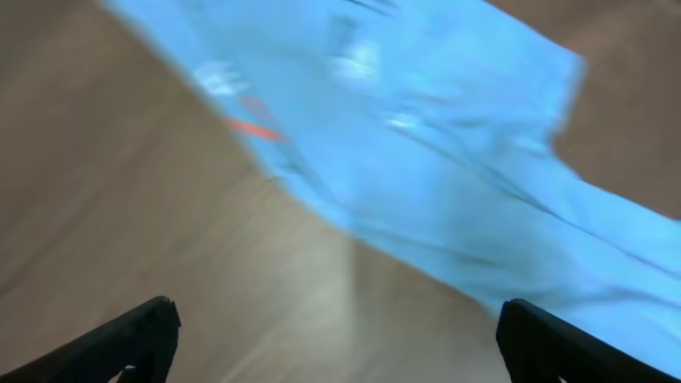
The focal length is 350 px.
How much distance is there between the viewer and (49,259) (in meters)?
0.321

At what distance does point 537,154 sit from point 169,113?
320mm

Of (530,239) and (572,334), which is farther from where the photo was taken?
(530,239)

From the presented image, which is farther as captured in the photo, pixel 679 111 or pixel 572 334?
pixel 679 111

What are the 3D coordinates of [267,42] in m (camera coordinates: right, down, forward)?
(-0.063, -0.134, 0.312)

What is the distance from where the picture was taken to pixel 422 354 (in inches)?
10.48

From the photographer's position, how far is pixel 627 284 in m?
0.251

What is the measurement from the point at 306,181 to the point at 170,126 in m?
0.140

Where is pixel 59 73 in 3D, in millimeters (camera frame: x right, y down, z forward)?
(-278, -116, 341)

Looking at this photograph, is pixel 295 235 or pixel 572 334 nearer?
pixel 572 334

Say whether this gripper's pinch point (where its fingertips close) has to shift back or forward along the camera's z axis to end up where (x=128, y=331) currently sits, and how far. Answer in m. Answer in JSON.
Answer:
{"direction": "back", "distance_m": 0.021}

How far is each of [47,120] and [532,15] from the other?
1.496 feet

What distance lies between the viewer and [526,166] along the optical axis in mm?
270

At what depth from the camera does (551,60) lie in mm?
274

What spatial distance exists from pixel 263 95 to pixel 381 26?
11.9 cm

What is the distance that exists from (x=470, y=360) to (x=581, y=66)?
245mm

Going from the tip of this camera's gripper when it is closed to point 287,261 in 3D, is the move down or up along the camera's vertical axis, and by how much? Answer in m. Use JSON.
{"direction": "down", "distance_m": 0.025}

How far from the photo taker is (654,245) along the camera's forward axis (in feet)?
0.825

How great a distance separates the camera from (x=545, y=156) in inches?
10.58

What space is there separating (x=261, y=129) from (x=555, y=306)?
27.5cm

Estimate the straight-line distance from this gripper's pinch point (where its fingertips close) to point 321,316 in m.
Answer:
0.198

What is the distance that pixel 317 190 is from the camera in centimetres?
29.2

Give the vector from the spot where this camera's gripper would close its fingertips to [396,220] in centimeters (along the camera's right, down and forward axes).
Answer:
(4.8, -1.0, 18.5)

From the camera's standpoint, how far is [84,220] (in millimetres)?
320

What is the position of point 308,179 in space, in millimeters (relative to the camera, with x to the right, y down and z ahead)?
(-25, -9, 294)
